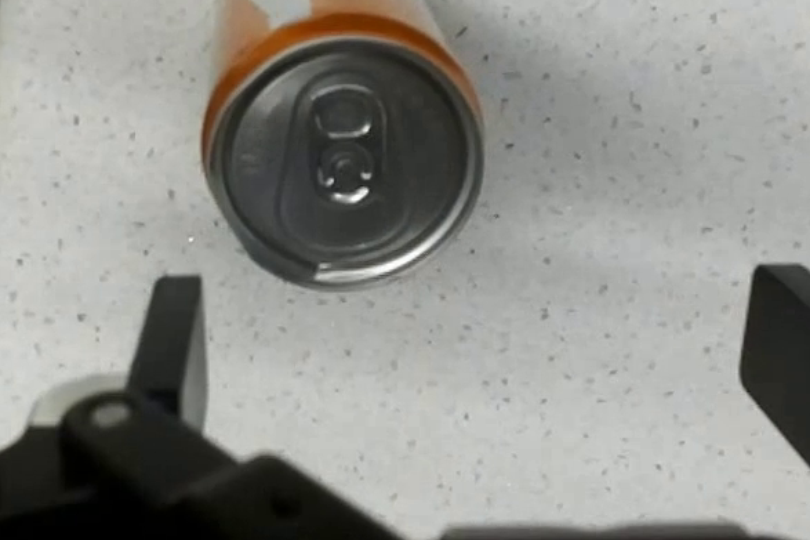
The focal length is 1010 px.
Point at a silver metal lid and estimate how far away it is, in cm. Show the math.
Position in the image: (347, 162)
Endpoints: (236, 229), (460, 95)
Size in the image = sqrt((460 - 236)**2 + (229 - 95)**2) = 261 px
Actual size ~ 5.0 cm
Distance = focal length * actual size / size in the image = 1010 * 5.0 / 261 = 19.3 cm
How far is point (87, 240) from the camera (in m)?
0.320
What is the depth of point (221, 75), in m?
0.196
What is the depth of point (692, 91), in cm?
29.8
